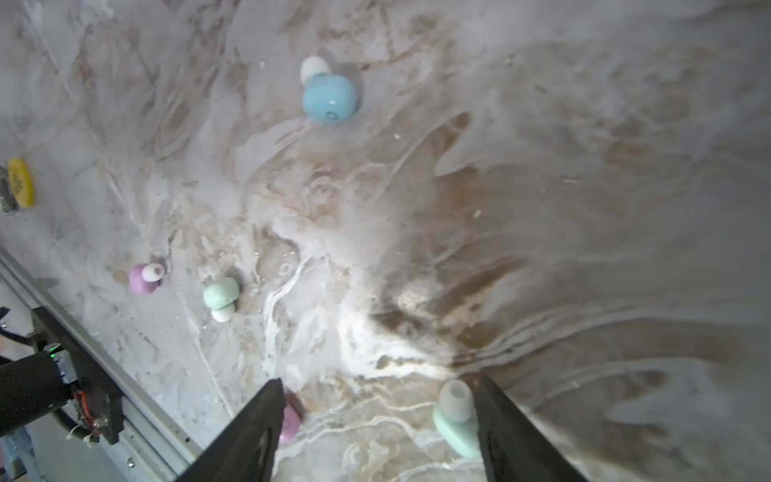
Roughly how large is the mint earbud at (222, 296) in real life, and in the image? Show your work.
True size ~ 2.3 cm
Edge pixels: (215, 281), (232, 315)
Size in the image = sqrt((232 - 215)**2 + (315 - 281)**2) = 38 px
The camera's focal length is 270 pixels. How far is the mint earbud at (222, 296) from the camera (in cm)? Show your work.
Depth = focal length * true size / size in the image = 270 * 2.3 / 38 = 16.3 cm
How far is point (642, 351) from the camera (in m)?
0.081
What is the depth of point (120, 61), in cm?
17.6
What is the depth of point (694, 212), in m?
0.071
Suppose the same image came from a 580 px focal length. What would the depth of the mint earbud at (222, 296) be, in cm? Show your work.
Depth = focal length * true size / size in the image = 580 * 2.3 / 38 = 35.1 cm
